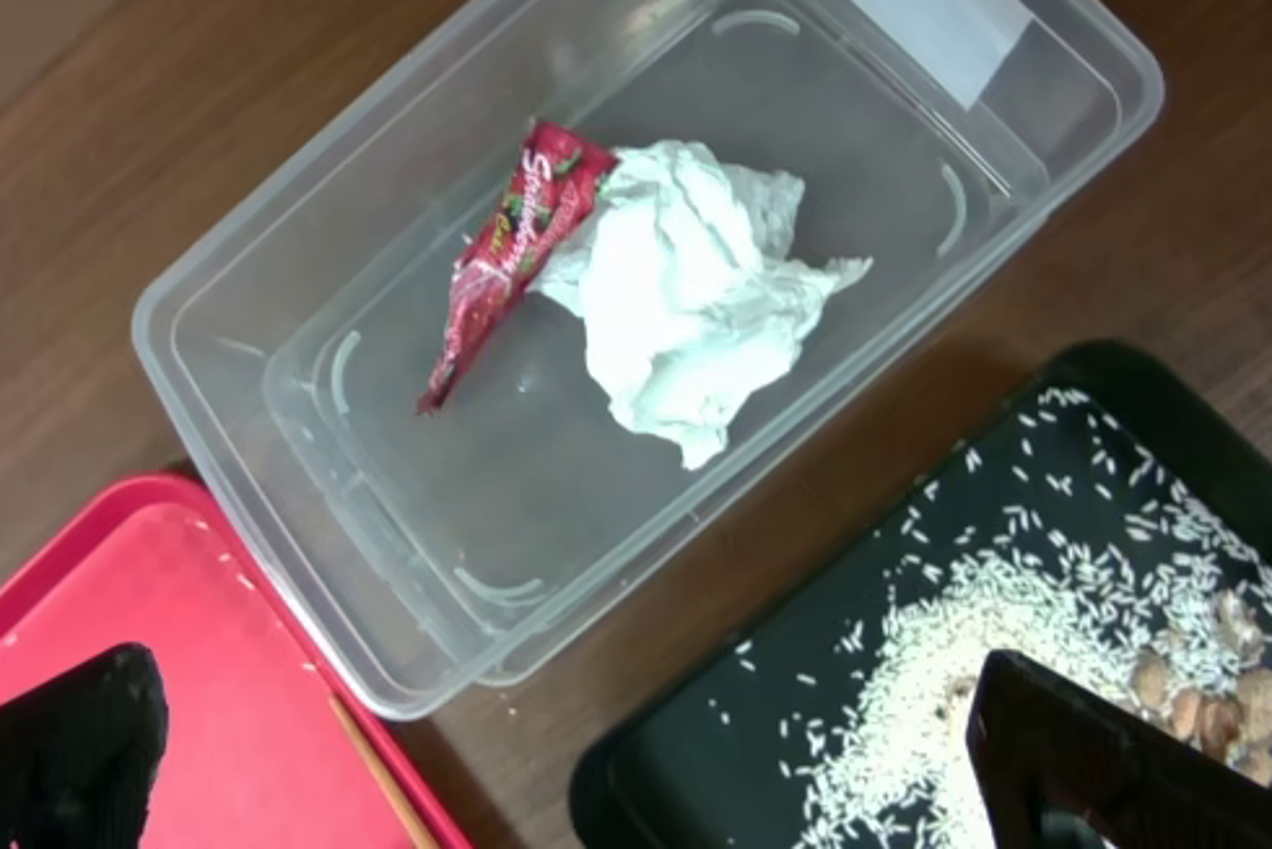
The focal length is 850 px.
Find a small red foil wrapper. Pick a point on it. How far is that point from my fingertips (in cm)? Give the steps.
Where the fingertips would meet: pixel (564, 688), depth ≈ 9.5 cm
Small red foil wrapper: pixel (549, 201), depth ≈ 35.5 cm
Ahead = object depth - fingertip depth = 35.5 - 9.5 = 26.0 cm
Right of the fingertips ≈ -0.7 cm
Down from the fingertips ≈ -11.0 cm
Total distance = √(ahead² + right² + down²) = √(26.0² + (-0.7)² + (-11.0)²) = 28.2 cm
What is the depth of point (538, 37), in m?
0.34
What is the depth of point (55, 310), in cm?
44.0
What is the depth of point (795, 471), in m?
0.35
